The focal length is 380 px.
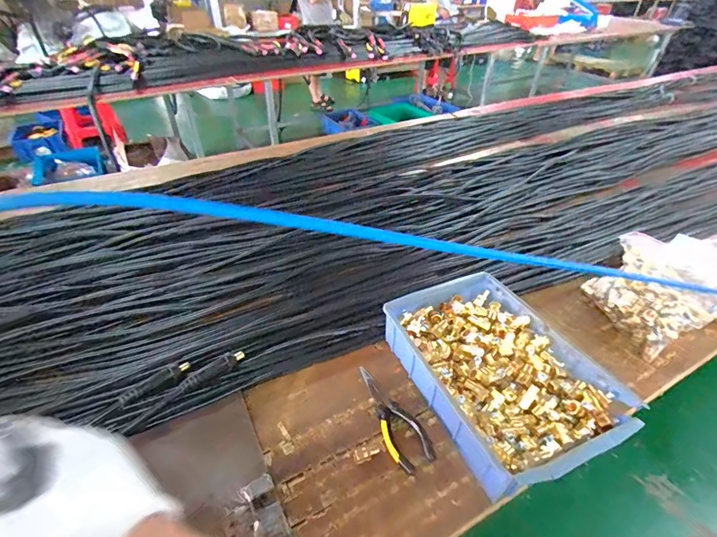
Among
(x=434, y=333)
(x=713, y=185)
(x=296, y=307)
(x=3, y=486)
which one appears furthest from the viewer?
(x=713, y=185)

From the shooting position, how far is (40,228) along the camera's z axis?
767mm

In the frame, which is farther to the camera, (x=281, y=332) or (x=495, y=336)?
(x=281, y=332)

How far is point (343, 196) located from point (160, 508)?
2.663 feet

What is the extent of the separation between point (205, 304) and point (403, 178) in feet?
2.026

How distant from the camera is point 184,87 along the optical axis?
1.725m

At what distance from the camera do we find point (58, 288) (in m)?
0.665

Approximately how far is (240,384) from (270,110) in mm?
1895

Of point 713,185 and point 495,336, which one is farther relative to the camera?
point 713,185

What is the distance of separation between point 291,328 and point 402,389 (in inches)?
8.03

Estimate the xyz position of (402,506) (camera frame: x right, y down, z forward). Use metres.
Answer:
(0.052, 0.280, 0.450)

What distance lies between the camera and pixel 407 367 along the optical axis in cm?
57.1

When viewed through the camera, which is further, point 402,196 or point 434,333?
point 402,196

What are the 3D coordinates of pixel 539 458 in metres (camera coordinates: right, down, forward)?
(0.204, 0.215, 0.433)

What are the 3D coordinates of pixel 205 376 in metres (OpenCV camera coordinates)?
(-0.216, 0.152, 0.540)

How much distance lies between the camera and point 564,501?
1140 mm

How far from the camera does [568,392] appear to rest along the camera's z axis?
1.626ft

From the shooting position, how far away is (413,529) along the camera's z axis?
0.432 metres

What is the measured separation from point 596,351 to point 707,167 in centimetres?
91.6

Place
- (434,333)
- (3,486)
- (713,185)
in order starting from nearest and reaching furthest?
(3,486), (434,333), (713,185)

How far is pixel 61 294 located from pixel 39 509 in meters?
0.551

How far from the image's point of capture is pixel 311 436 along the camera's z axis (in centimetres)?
51.2

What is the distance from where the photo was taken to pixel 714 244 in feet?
2.344
